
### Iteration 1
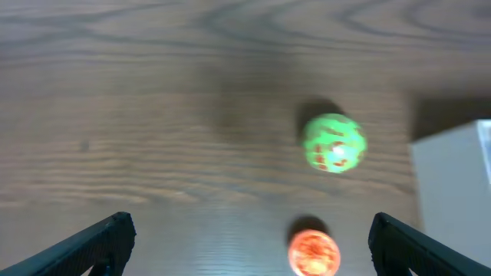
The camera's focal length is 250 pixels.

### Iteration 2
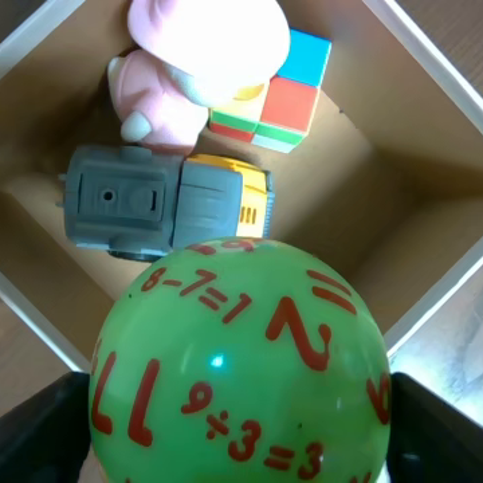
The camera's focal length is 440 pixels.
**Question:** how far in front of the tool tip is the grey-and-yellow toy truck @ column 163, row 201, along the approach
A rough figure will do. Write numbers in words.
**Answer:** One hundred nine millimetres

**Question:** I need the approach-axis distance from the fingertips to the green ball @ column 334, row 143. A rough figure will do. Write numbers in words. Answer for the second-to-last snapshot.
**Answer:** One hundred fifty-three millimetres

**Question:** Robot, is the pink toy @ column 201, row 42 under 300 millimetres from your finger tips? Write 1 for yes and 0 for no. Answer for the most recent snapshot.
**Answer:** 1

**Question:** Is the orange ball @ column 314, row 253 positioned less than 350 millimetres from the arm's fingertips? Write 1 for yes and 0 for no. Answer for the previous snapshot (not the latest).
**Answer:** 1

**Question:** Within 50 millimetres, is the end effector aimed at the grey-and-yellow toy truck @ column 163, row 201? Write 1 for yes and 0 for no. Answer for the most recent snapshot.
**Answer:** 1

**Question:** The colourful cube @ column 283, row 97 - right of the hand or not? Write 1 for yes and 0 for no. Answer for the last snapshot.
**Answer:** 1

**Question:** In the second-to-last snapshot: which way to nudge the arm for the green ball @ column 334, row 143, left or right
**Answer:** Right

